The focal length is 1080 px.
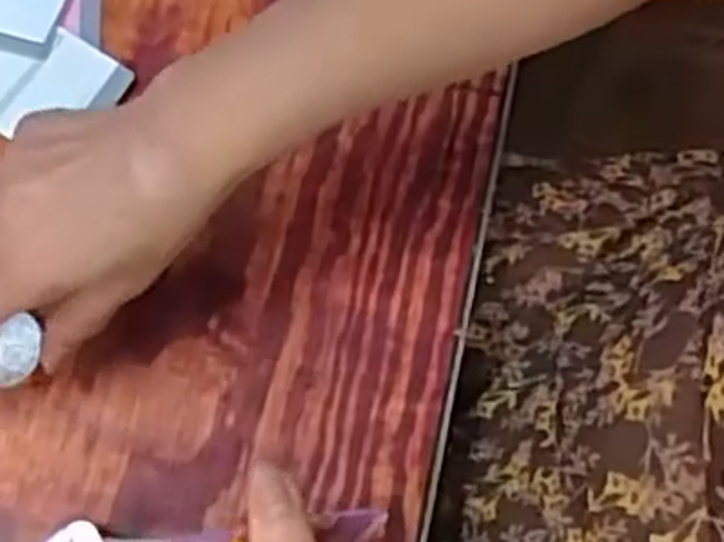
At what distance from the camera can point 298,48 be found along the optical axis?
41.1 centimetres

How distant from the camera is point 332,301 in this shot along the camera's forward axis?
0.519m

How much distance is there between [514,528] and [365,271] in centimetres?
13.6

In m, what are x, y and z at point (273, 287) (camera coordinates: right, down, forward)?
(-0.044, 0.007, 0.517)

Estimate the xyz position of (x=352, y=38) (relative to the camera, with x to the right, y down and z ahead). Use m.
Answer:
(-0.004, -0.089, 0.411)

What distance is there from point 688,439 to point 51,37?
36.6cm

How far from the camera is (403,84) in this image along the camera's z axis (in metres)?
0.423

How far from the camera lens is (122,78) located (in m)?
0.545

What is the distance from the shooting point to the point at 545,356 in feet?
1.718

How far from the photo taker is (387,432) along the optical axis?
1.647ft

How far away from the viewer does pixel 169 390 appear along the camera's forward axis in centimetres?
50.4

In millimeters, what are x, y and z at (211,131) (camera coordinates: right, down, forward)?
(-59, -54, 411)

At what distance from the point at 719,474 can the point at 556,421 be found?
0.193 metres

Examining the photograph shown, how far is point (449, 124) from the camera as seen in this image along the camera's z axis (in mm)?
540

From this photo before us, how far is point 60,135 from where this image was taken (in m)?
0.416
